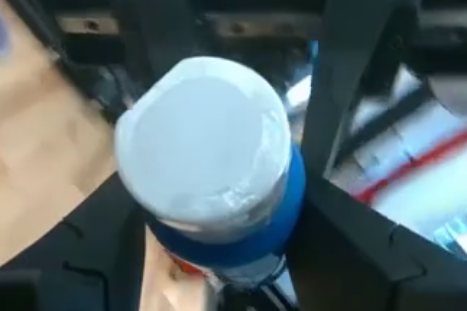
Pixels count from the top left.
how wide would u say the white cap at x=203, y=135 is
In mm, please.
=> 26 mm.
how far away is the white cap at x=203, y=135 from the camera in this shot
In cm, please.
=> 7.1 cm.
